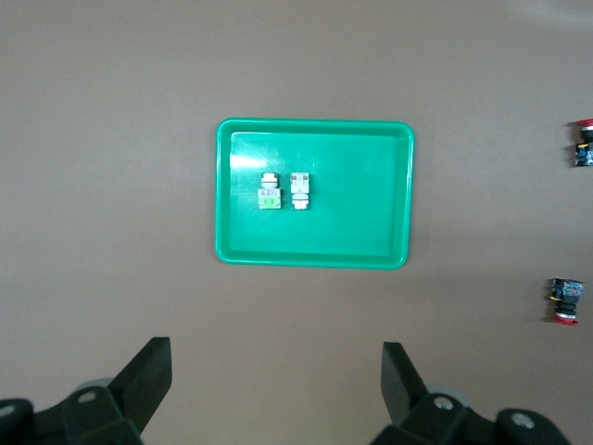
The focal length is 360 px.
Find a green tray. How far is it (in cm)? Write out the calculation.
Position in the image: (357, 161)
Edge pixels: (216, 191), (411, 195)
Apparent span = √((411 − 216)² + (195 − 191)²) = 195 px
True span ≈ 33.8 cm
Depth = focal length × true span ÷ apparent span = 360 × 33.8 ÷ 195 = 62.4 cm
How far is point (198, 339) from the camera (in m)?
0.676
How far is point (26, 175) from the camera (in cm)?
65.3
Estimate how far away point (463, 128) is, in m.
0.625
